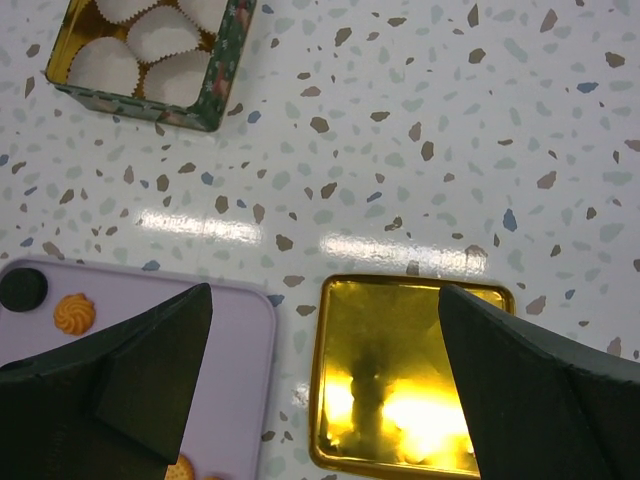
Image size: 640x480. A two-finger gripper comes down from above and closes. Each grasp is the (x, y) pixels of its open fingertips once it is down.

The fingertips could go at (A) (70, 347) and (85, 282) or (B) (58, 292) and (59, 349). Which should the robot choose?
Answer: A

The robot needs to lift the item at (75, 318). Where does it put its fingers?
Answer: [[51, 316], [102, 311]]

